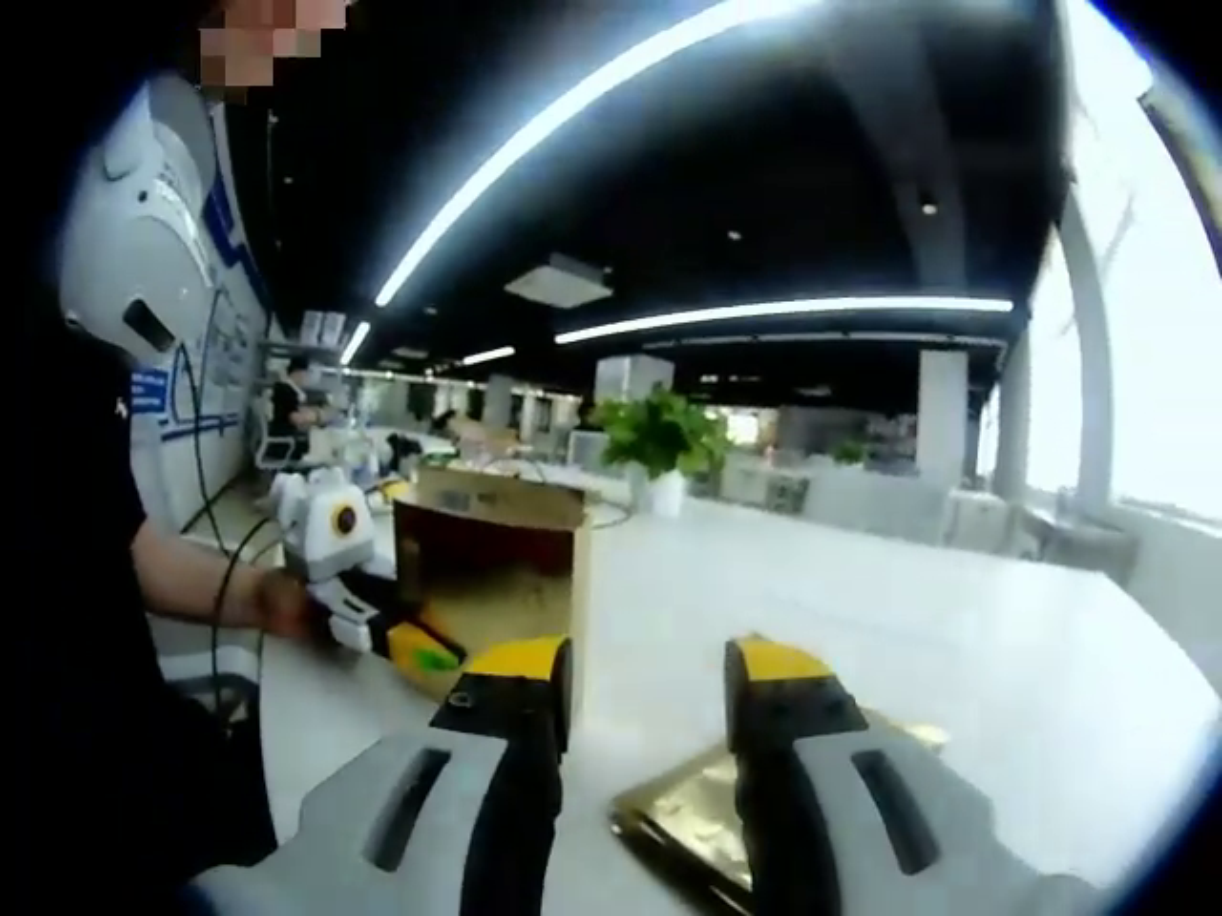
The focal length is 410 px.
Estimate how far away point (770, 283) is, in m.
3.762
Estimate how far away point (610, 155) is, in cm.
218.6
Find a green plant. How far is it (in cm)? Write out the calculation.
Position in the image: (663, 434)
Edge pixels: (654, 392), (669, 469)
Size in pixels = √((669 − 654)² + (469 − 392)²) = 78 px
Real size ≈ 19.4 cm
Depth = focal length × real size ÷ size in pixels = 410 × 19.4 ÷ 78 = 102.0 cm
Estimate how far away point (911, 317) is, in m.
3.980
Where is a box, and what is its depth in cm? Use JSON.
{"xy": [489, 548], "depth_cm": 21.3}
